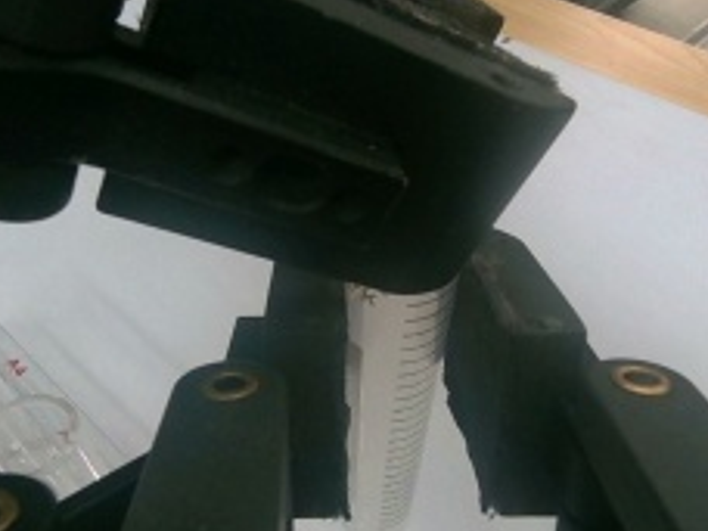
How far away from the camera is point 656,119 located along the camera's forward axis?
330 mm

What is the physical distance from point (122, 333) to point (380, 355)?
0.576 ft

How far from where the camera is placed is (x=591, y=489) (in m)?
0.073

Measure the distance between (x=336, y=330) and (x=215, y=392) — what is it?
0.016m

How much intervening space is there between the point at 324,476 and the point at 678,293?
216 millimetres

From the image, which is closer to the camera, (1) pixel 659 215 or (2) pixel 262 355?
(2) pixel 262 355

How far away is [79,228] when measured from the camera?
27.9 centimetres

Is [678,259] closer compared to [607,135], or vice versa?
[678,259]

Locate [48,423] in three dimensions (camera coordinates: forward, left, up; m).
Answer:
(0.136, 0.062, -0.032)

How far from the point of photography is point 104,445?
0.689ft

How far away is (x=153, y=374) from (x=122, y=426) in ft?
0.070

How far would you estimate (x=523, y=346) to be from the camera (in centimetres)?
7.4

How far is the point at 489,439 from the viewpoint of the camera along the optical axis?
0.081 m

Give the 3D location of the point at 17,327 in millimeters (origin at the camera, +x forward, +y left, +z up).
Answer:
(243, 122, -23)

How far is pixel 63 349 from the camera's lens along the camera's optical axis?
0.774ft

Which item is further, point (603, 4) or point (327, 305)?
point (603, 4)

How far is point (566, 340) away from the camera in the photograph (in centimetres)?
7.5

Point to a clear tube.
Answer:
(395, 417)
